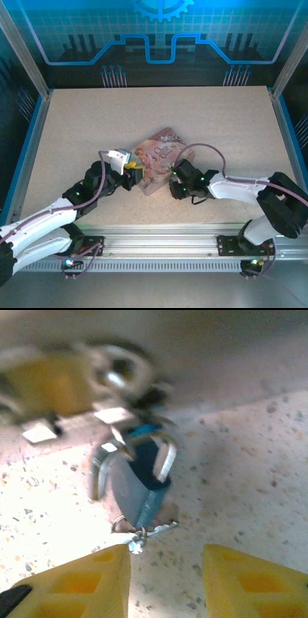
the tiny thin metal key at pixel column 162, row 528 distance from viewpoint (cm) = 10.5
